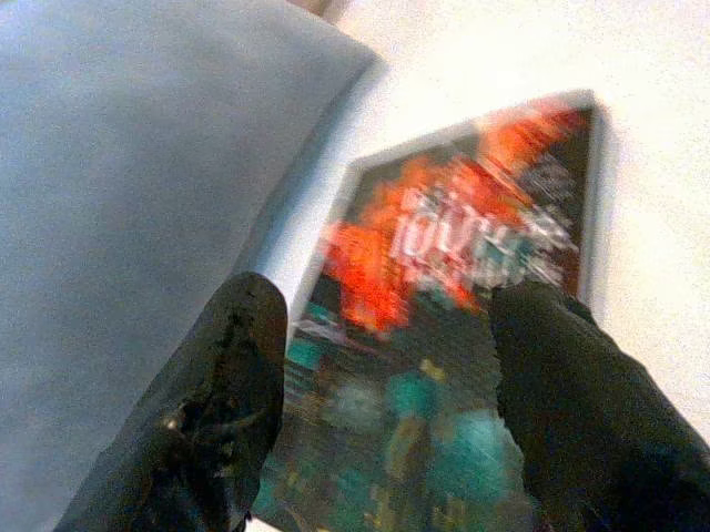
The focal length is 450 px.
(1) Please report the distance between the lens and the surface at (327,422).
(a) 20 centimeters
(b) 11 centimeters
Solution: a
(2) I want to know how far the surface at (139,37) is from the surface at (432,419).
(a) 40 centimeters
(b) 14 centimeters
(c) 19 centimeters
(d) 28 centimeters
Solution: d
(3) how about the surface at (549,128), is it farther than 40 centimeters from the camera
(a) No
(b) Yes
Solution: a
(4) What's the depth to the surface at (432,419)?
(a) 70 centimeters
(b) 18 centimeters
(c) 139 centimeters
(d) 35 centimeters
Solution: b
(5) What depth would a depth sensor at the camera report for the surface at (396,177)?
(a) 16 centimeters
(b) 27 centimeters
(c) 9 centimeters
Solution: b
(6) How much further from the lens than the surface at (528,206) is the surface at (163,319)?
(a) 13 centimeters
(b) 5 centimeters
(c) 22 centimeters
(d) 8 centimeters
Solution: b
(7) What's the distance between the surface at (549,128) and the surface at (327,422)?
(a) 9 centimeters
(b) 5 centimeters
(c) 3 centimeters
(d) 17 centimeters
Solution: d
